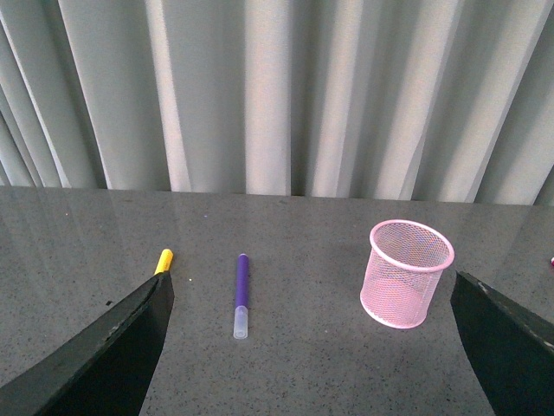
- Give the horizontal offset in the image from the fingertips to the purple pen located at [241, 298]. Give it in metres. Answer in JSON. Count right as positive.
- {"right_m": -0.052}
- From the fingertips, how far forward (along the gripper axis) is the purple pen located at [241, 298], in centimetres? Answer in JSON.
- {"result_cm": 23.6}
